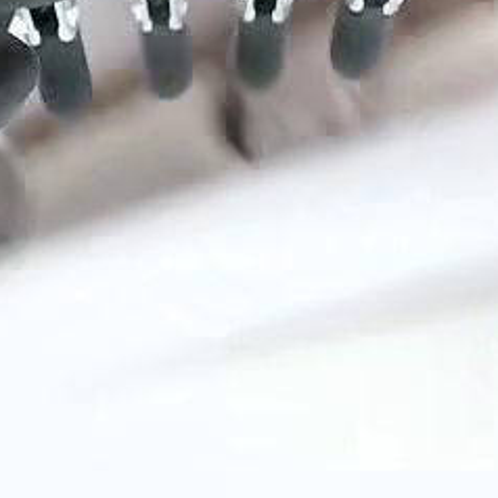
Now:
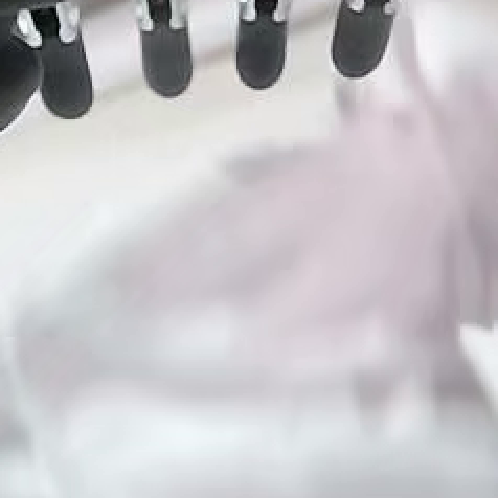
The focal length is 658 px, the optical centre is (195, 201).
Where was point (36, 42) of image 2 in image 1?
on the gripper
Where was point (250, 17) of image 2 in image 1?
on the gripper
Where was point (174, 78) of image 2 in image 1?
on the gripper
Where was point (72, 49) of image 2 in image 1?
on the gripper
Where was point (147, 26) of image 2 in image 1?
on the gripper
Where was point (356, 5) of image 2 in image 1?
on the gripper
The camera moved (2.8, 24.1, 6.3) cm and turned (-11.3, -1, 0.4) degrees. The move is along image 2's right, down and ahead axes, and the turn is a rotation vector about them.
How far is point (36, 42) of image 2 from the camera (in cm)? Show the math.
Same point in image 1: it moves with the camera, so can't triangulate
Depth ≈ 15.5 cm
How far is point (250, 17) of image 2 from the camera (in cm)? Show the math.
Same point in image 1: it moves with the camera, so can't triangulate
Depth ≈ 17.1 cm
